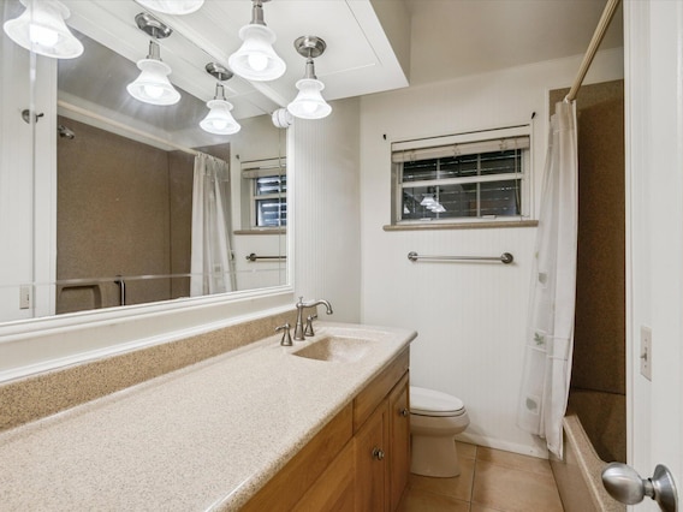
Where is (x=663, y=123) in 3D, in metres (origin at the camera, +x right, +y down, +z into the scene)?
(0.47, -0.20, 0.52)

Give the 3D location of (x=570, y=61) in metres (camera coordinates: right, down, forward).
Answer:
(1.41, -1.20, 2.17)

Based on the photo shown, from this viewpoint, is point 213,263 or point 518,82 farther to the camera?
point 518,82

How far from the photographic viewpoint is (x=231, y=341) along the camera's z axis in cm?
126

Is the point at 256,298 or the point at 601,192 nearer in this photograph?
the point at 256,298

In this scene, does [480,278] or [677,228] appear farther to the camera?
[480,278]

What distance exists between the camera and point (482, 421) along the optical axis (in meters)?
2.32

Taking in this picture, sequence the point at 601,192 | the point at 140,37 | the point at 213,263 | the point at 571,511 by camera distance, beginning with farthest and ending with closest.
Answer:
the point at 601,192 > the point at 571,511 > the point at 213,263 > the point at 140,37

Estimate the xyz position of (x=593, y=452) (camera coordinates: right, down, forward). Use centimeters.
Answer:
(107, 84, 150)

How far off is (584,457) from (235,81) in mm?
2147

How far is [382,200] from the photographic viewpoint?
2.60 meters

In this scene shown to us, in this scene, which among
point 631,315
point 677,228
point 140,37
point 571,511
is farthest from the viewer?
point 571,511

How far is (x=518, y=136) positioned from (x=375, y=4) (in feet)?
4.73

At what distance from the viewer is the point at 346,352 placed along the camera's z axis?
5.30 feet

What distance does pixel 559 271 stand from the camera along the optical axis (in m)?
1.86

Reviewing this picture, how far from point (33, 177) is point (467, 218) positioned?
2320 mm

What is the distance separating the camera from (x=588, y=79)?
83.7 inches

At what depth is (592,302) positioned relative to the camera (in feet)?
7.04

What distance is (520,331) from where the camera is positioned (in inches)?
88.7

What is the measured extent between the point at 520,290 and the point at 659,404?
186cm

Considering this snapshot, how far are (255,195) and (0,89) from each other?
3.18 ft

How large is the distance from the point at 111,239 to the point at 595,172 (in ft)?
8.22

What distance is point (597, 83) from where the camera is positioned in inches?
83.0
